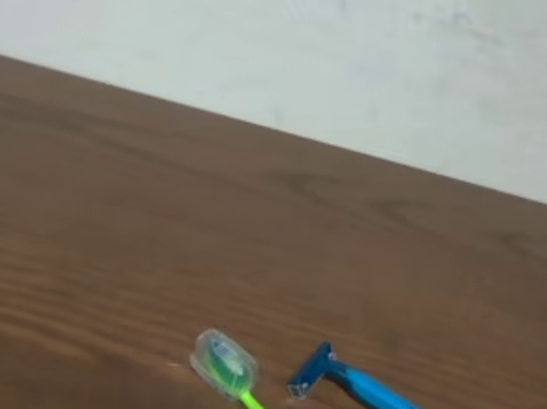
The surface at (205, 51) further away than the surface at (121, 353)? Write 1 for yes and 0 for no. 1
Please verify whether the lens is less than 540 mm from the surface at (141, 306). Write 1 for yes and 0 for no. 1
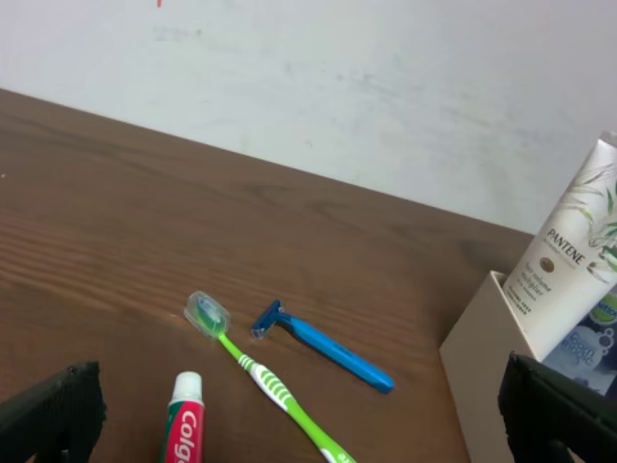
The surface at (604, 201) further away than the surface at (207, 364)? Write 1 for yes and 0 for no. 0
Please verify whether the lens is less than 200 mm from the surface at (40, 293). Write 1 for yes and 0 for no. 0
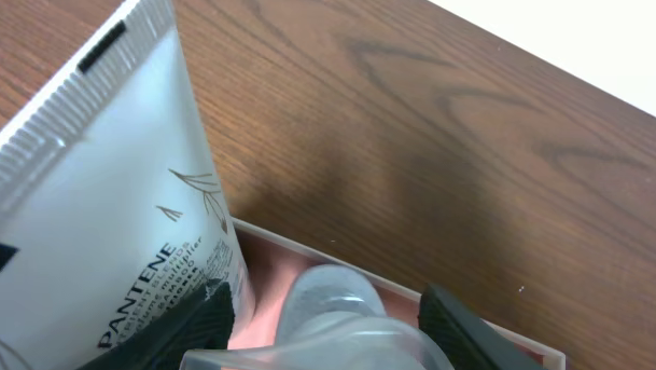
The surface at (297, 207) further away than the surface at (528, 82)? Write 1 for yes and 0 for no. 0
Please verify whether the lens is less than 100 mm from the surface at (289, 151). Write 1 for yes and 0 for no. 0
